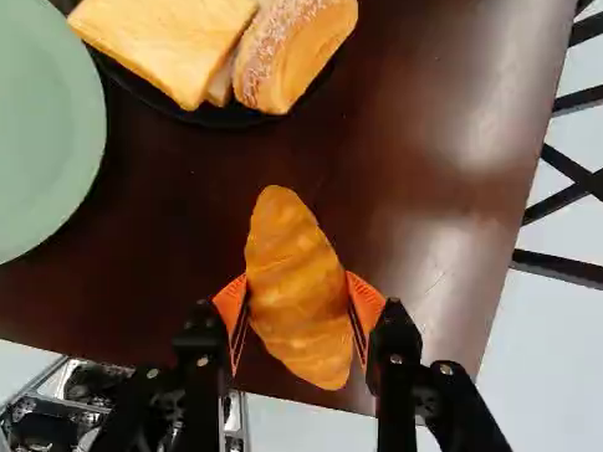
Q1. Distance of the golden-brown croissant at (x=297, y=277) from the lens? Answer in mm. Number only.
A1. 166

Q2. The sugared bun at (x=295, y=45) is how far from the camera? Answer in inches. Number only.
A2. 9.3

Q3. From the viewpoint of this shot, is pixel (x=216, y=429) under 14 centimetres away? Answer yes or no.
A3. Yes.

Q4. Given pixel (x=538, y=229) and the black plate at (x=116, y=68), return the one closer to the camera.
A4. black plate at (x=116, y=68)

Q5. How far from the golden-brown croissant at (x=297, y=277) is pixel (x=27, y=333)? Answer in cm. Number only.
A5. 25.7

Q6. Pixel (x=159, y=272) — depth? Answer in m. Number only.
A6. 0.273

